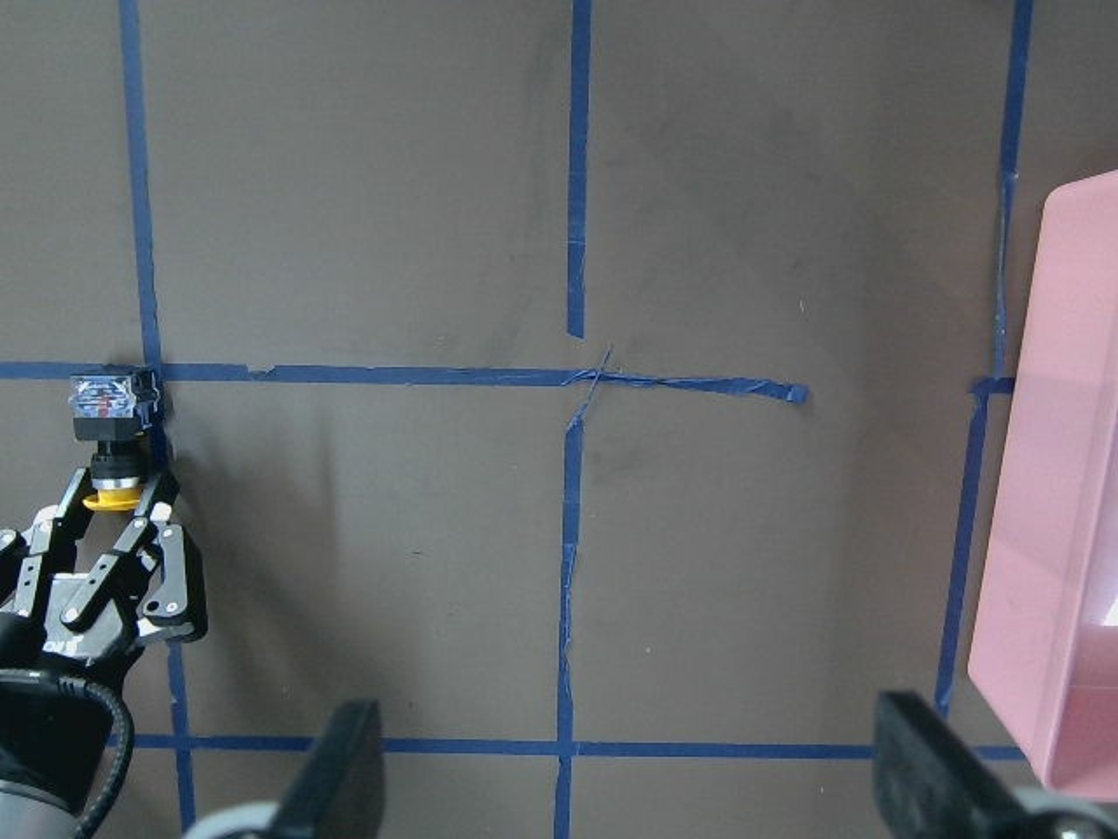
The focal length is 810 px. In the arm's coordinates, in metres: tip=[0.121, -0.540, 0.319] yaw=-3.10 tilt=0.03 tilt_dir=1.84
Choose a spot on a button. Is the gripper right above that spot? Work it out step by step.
Button: at (110, 434)
Spot straight below the gripper: (584, 448)
Offset right in the picture ≈ -0.258 m
Offset up in the picture ≈ 0.019 m
Picture right, in the arm's axes = (cos(yaw), sin(yaw)) = (cos(-3.10), sin(-3.10)) = (-0.999, -0.042)
Picture up, in the arm's axes = (-sin(yaw), cos(yaw)) = (0.042, -0.999)
Move = offset right · picture right + offset up · picture up = -0.258 · (-0.999, -0.042) + 0.019 · (0.042, -0.999) = (0.259, -0.008) m
Target = tip + move = (0.121, -0.540) + (0.259, -0.008) = (0.380, -0.548) m
Distance to move = √(0.259² + (-0.008)²) = 0.259 m
Lined up (within 0.02 m)? 0.259 ≥ 0.02, so no
